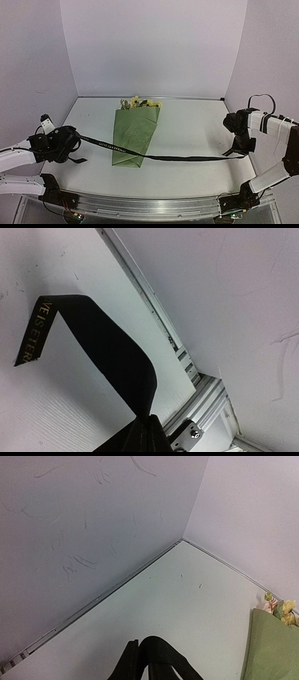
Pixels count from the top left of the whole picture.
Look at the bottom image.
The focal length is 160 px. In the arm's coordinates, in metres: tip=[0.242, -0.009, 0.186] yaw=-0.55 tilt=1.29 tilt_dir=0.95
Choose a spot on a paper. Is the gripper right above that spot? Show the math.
Paper: pixel (271, 650)
Going straight down, the gripper lands at: (119, 679)
Error right in the picture: about 0.325 m
Error up in the picture: about 0.020 m
Picture right, in the arm's axes = (cos(yaw), sin(yaw)) = (cos(-0.55), sin(-0.55)) = (0.853, -0.523)
Picture up, in the arm's axes = (-sin(yaw), cos(yaw)) = (0.523, 0.853)
Move = error right * picture right + error up * picture up = 0.325 * (0.853, -0.523) + 0.020 * (0.523, 0.853) = (0.288, -0.153) m
New position = tip + move = (0.242, -0.009) + (0.288, -0.153) = (0.530, -0.162) m
Length of the move = sqrt(0.288^2 + (-0.153)^2) = 0.326 m
Lined up (within 0.02 m)? 0.326 >= 0.02, so no
